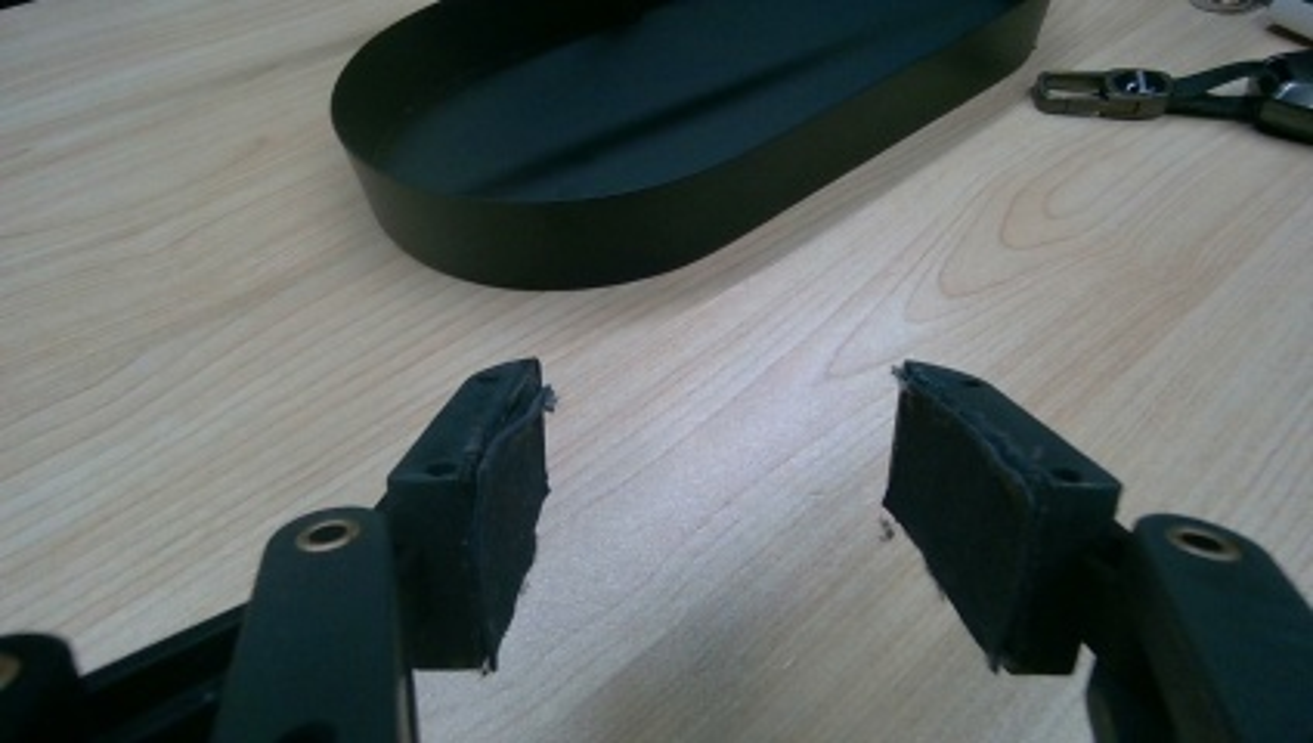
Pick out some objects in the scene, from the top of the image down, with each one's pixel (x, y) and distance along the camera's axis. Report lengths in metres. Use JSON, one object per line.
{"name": "black strap with buckle", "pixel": [1280, 97], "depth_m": 0.218}
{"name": "black oval tray", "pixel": [503, 143], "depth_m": 0.241}

